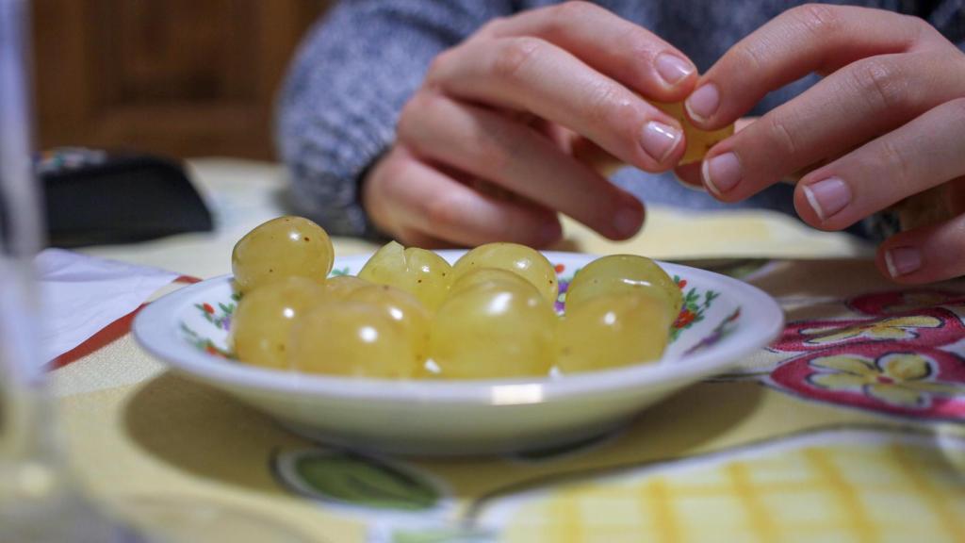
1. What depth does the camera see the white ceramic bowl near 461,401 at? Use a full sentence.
In camera coordinates, the white ceramic bowl near 461,401 has a depth of 25.7 cm.
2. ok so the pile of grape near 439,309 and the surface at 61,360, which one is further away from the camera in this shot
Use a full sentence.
Between the pile of grape near 439,309 and the surface at 61,360, the more distant from the lens is the surface at 61,360.
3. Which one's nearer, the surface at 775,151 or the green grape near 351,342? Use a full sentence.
In the comparison between the surface at 775,151 and the green grape near 351,342, the closer to the camera is the green grape near 351,342.
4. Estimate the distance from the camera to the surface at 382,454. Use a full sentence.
The surface at 382,454 lies at roughly 28.2 cm from the camera.
